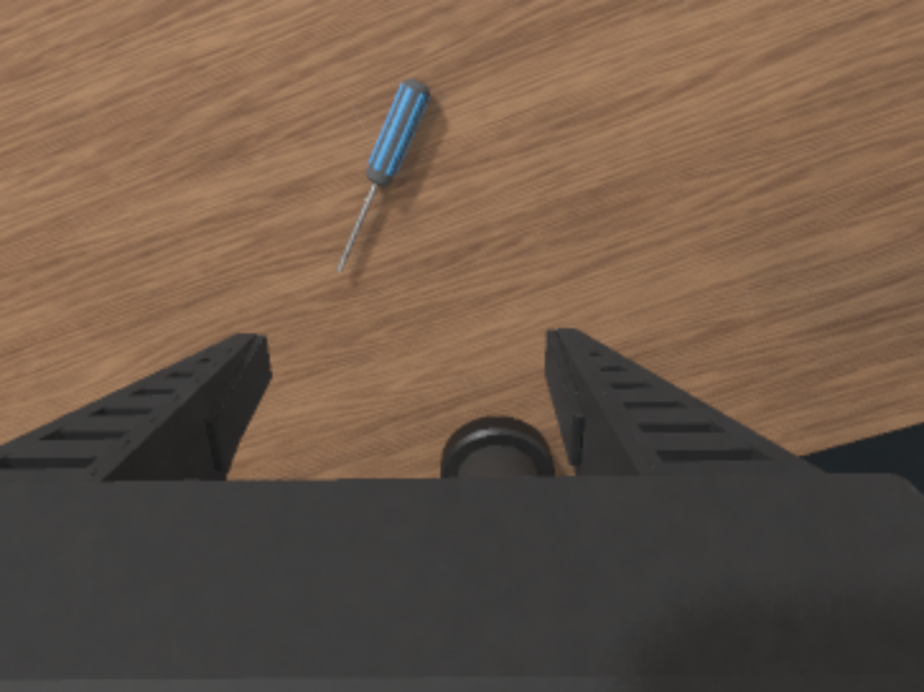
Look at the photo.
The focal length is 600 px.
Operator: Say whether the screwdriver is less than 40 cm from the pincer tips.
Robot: Yes
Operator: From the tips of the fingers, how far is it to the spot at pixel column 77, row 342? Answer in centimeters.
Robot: 42.8 cm
